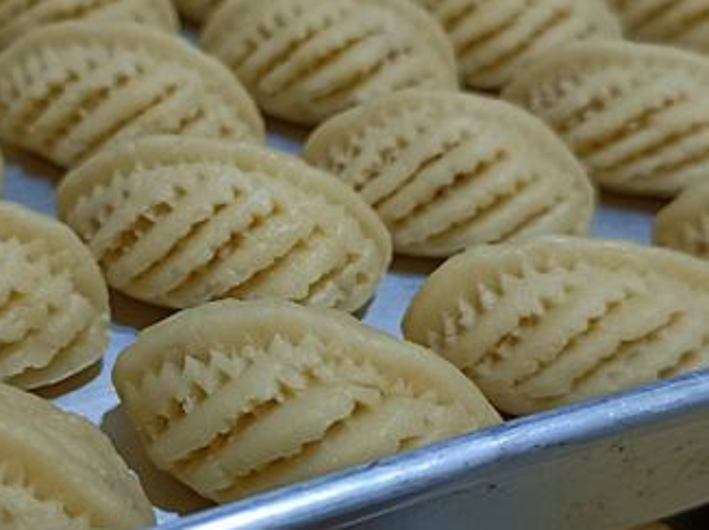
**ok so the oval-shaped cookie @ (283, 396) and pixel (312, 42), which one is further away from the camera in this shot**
My answer is pixel (312, 42).

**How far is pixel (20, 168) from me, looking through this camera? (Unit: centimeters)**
46.1 cm or so.

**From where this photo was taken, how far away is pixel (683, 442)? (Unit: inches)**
The depth is 13.6 in.

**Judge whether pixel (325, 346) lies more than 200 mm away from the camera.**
Yep.

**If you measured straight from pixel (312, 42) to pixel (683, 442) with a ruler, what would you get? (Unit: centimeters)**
My estimate is 15.7 cm.

